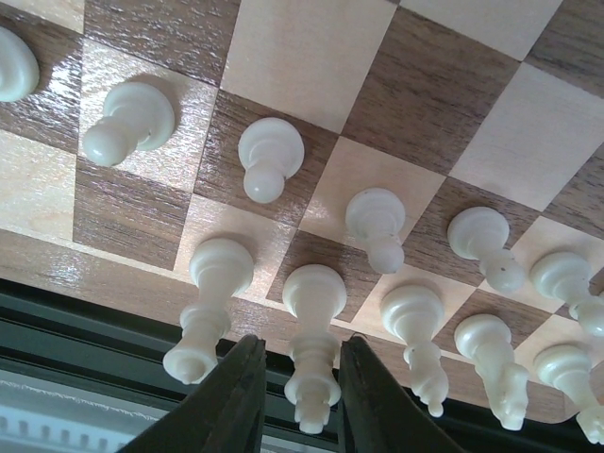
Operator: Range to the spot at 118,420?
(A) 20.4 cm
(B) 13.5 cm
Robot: (A) 20.4 cm
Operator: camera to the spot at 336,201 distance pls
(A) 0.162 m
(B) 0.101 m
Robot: (B) 0.101 m
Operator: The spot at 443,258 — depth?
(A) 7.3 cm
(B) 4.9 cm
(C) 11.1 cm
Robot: (C) 11.1 cm
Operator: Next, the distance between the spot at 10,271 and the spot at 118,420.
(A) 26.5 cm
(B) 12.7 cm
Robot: (B) 12.7 cm
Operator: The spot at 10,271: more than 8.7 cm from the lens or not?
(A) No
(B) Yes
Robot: (B) Yes
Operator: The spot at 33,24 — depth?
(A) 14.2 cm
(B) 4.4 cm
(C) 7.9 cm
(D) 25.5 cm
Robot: (C) 7.9 cm
